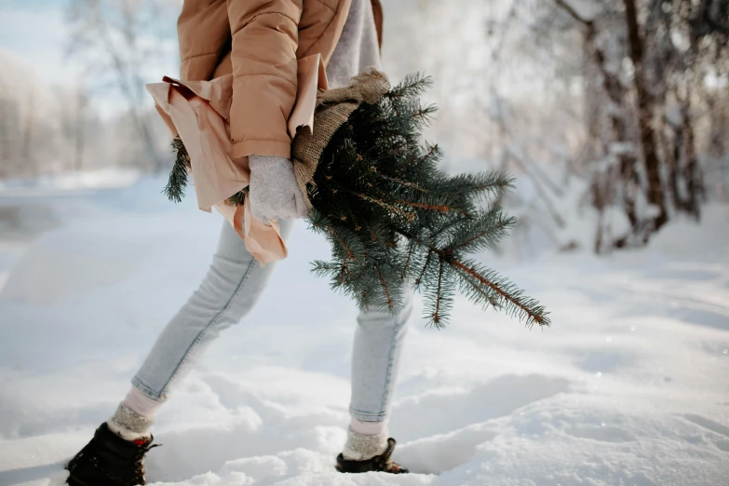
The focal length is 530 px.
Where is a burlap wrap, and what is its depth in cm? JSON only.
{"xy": [332, 121], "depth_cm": 103.0}
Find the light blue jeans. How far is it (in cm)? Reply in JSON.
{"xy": [236, 302], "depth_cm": 125.9}
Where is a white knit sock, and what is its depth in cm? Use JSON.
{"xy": [134, 416], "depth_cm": 122.5}
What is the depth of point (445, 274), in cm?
112.5
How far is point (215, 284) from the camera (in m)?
1.252
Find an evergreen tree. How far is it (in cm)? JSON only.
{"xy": [408, 214], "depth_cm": 105.3}
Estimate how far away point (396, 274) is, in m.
1.124
